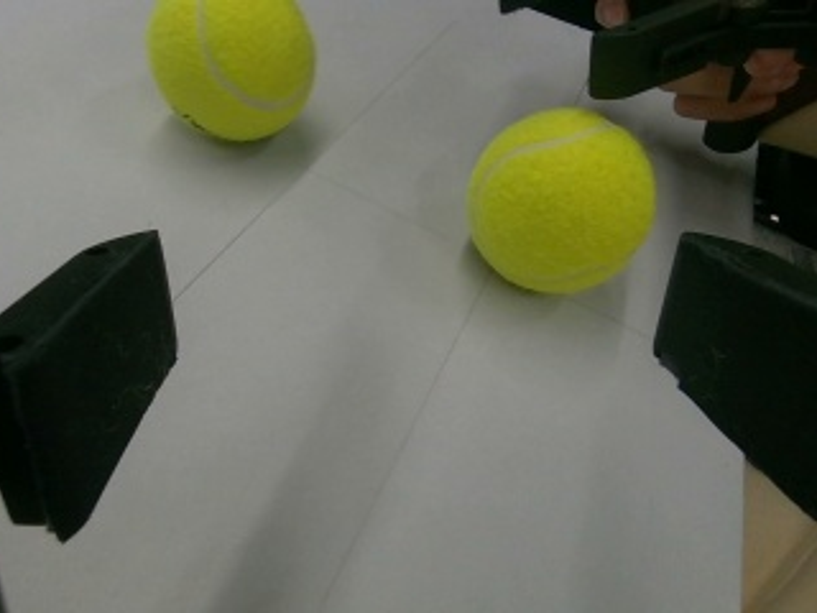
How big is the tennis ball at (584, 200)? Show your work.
True size: about 6.2 cm
Edges: (468, 200), (652, 200)
Size in pixels = 652 - 468 = 184 px
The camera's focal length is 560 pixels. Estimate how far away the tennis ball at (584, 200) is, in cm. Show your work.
Depth = focal length * true size / size in pixels = 560 * 6.2 / 184 = 18.9 cm
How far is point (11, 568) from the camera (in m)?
0.134
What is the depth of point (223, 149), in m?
0.243
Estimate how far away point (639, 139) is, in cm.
31.3
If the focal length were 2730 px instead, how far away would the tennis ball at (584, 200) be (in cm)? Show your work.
Depth = focal length * true size / size in pixels = 2730 * 6.2 / 184 = 92.0 cm
